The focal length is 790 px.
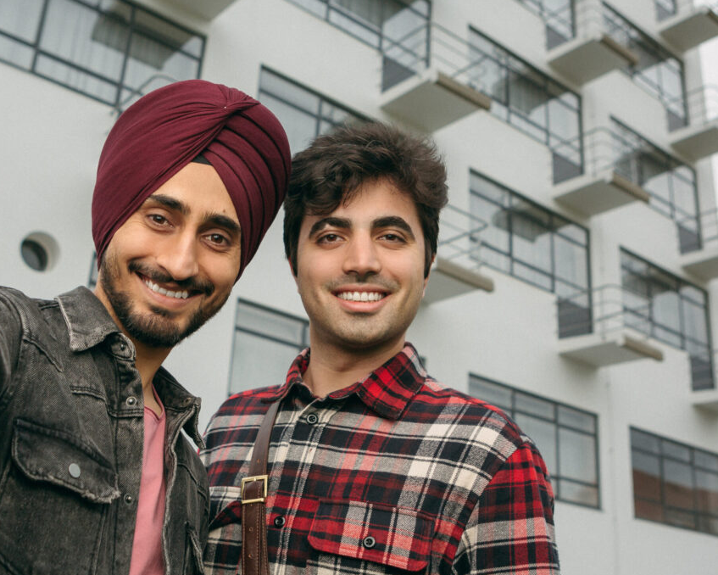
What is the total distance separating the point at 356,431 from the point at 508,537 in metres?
0.59

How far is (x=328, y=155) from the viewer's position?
2.78 m

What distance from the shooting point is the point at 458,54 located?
14.8m

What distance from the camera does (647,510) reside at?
15682mm

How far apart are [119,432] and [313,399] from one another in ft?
3.06

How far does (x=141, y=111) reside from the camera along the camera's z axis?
6.88ft

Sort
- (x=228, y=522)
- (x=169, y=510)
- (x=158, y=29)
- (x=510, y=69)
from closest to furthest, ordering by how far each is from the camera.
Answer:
(x=169, y=510) → (x=228, y=522) → (x=158, y=29) → (x=510, y=69)

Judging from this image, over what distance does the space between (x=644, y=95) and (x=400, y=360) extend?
18575mm

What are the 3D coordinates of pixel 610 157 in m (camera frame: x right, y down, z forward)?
(5.57, -2.88, 17.39)

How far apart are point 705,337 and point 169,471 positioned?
1910 cm

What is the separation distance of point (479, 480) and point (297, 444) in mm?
600

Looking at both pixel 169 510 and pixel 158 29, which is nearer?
pixel 169 510

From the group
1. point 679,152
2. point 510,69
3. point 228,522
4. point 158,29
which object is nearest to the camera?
point 228,522

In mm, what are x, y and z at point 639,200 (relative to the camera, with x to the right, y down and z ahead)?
(5657, -1752, 15853)

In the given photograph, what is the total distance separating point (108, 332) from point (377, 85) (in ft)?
39.3

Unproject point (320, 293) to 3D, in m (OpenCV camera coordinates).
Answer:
(-0.13, 0.02, 2.63)

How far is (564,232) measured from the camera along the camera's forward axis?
16.1 meters

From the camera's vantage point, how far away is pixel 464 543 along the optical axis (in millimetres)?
2172

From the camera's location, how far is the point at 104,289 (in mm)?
1995

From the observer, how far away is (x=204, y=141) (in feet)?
6.78

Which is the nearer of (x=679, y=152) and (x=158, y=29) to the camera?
(x=158, y=29)

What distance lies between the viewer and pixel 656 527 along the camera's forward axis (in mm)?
15426

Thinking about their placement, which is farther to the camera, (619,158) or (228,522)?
(619,158)
